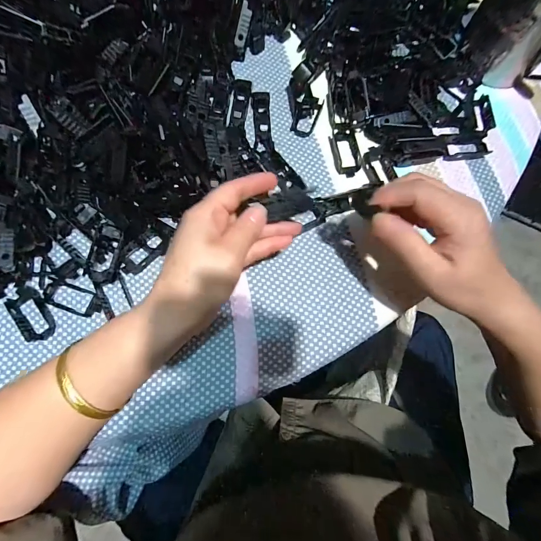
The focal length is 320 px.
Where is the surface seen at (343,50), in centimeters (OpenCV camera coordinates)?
(8.0, -23.9, 34.8)

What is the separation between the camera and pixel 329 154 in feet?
1.062

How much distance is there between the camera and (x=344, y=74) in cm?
33.7

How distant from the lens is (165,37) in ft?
0.998

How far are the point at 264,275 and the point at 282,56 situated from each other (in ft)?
0.845

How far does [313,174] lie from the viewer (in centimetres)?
31.7

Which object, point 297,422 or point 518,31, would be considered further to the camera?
point 297,422

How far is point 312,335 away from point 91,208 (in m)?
0.221

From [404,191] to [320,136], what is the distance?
15.3cm

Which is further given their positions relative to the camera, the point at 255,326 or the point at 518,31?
the point at 518,31

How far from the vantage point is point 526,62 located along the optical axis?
340 mm

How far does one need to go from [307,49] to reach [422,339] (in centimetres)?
49.0

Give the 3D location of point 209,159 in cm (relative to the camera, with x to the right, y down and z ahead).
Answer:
(-5.4, -9.7, 27.9)

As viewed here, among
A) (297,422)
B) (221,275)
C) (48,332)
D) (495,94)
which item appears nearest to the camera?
(221,275)

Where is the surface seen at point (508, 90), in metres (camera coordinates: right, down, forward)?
(0.268, -0.201, 0.360)

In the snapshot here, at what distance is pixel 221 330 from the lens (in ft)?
0.889

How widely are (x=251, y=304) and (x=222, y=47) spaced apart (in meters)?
0.273

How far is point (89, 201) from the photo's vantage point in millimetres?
273

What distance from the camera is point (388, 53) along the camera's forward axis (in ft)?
1.079

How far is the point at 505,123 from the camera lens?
0.346 m

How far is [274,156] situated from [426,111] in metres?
0.159

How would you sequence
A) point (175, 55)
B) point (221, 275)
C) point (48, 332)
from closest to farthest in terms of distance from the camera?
1. point (221, 275)
2. point (48, 332)
3. point (175, 55)
